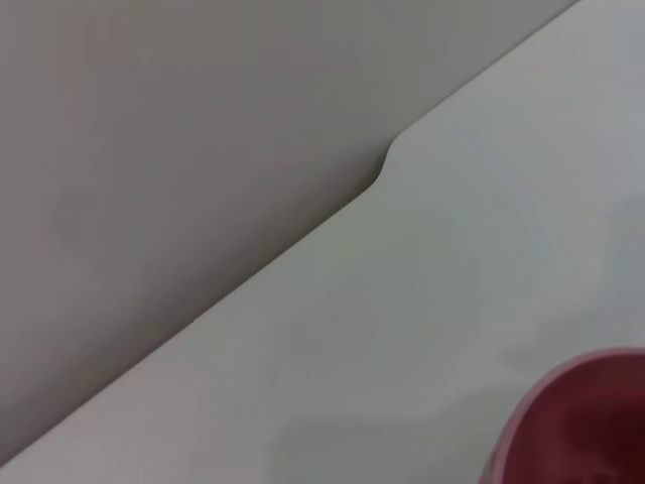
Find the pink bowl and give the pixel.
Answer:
(574, 425)

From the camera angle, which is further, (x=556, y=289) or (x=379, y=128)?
(x=379, y=128)

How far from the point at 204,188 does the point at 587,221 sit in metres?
0.25

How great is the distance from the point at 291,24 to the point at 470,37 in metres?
0.18

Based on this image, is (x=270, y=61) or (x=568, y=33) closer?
(x=270, y=61)

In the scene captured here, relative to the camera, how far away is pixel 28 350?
361 mm

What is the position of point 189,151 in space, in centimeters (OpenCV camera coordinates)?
(-7.2, -5.4, 35.4)

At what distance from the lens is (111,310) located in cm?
38.7

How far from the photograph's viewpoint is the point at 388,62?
426 millimetres

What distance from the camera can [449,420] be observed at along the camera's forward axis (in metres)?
0.34

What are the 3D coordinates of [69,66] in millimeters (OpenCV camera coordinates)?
(-111, -80, 278)

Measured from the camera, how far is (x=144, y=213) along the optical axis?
0.36m

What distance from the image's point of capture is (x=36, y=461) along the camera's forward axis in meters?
0.36

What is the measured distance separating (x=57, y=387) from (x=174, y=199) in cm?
14.6

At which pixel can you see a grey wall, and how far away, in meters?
(151, 132), 0.328 meters

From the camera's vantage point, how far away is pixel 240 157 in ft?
1.26

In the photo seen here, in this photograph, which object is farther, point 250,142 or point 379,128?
point 379,128

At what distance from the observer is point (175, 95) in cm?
32.5

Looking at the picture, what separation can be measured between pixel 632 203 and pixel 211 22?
11.32 inches
